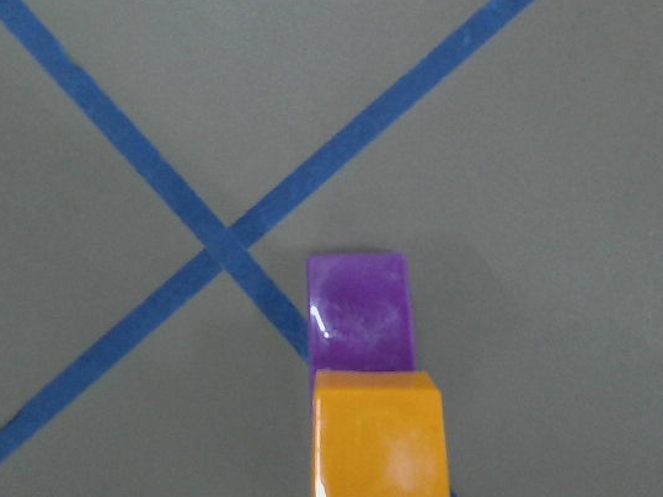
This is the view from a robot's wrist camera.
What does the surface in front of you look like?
Plain grey with crossing blue strips
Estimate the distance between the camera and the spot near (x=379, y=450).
136 millimetres.
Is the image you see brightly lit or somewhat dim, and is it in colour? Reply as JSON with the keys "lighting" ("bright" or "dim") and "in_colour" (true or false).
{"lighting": "dim", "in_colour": true}
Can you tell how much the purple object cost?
No, I can't tell its price from a photo.
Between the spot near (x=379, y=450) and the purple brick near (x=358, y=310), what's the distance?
47 millimetres.
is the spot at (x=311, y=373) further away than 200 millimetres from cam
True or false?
False.
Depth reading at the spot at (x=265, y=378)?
195 millimetres.
